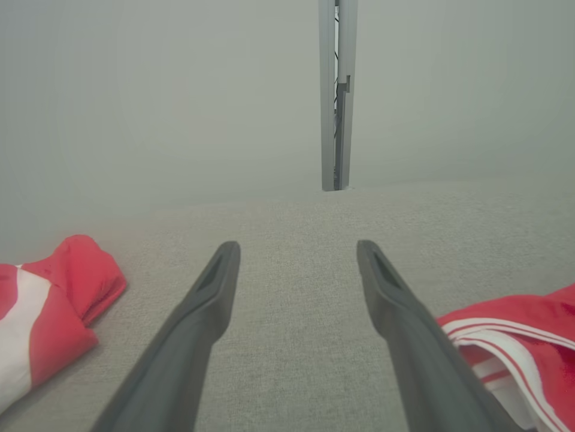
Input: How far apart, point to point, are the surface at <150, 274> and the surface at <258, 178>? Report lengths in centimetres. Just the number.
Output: 45.5
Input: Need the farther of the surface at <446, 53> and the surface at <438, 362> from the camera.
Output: surface at <446, 53>
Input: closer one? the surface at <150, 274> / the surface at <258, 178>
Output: surface at <150, 274>
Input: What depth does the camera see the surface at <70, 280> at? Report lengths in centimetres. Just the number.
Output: 25.7
